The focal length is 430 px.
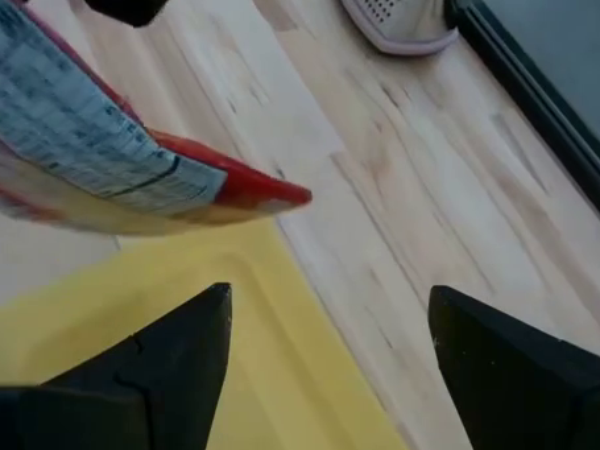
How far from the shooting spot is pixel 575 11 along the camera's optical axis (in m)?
2.232

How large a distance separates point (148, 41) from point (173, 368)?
0.406 metres

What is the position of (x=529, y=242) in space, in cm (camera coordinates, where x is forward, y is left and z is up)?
(41.7, -22.2, -1.7)

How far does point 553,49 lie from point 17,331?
7.985ft

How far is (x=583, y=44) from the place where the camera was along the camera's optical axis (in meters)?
2.129

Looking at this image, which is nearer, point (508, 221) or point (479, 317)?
point (479, 317)

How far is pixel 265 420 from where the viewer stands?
0.968 feet

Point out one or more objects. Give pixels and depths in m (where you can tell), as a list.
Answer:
- tray [265, 366]: 0.310 m
- bag [42, 135]

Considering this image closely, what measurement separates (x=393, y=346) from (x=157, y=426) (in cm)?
30.2

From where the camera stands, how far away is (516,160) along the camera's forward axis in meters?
0.456

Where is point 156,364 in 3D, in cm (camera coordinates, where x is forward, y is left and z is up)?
(6.5, 2.2, -2.1)

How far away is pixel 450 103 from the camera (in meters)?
0.467

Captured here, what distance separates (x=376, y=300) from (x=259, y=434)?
0.137 metres

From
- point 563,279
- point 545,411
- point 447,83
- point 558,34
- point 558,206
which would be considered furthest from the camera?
point 558,34

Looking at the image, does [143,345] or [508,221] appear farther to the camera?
[508,221]

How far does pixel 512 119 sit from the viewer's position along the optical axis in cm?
48.0

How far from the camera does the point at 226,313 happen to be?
96mm

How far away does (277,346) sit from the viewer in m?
0.318
